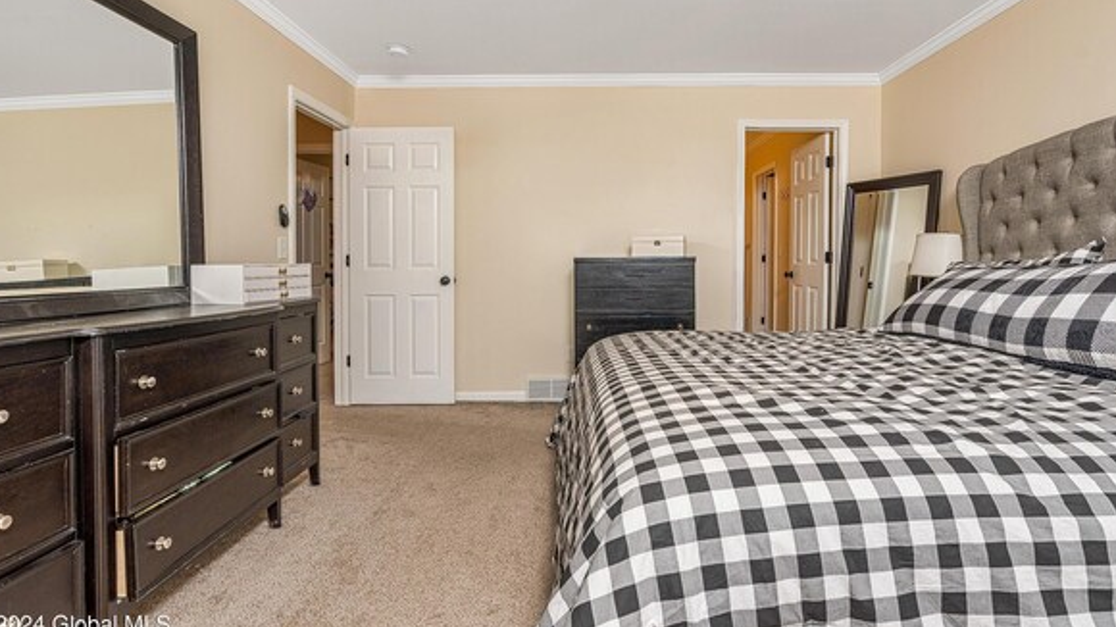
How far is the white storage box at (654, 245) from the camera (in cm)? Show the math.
Endpoints: (630, 245), (685, 245)
Actual size ≈ 38.2 cm
Size in pixels = 685 - 630 = 55 px
Focal length ≈ 550 px
Distance from the camera = focal length · actual size / size in pixels = 550 · 38.2 / 55 = 382.0 cm
